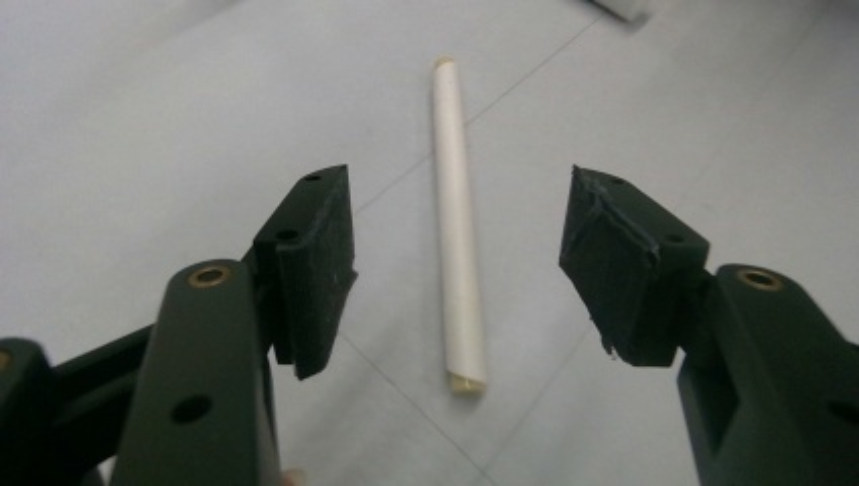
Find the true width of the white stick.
0.5 inches

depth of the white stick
6.4 inches

